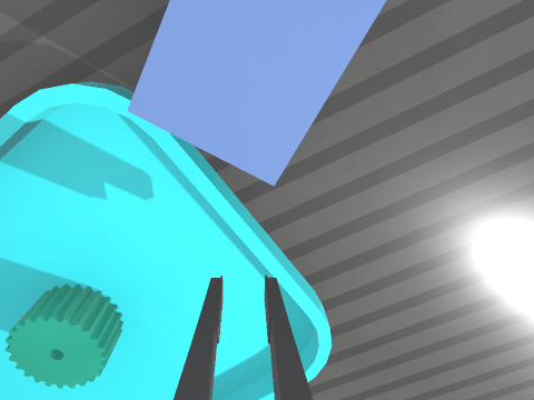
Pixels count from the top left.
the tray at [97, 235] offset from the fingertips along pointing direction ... 3.4 cm
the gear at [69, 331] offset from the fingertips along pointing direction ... 1.1 cm
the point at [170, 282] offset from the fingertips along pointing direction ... 3.3 cm
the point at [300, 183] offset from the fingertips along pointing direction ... 3.7 cm
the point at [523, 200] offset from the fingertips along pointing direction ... 3.6 cm
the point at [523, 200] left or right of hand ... right
